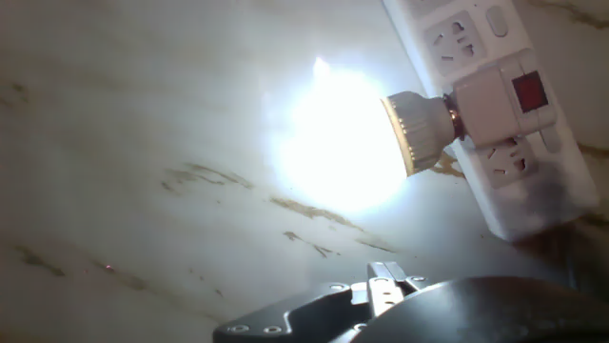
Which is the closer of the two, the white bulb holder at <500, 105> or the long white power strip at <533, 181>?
The nearer one is the white bulb holder.
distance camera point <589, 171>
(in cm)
32.2 cm, roughly.
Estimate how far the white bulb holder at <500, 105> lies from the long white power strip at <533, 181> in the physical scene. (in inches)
roughly 3.4 in
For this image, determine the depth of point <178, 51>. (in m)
Close to 0.338 m.
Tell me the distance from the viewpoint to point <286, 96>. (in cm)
Approximately 33.4 cm.
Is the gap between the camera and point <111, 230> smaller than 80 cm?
Yes
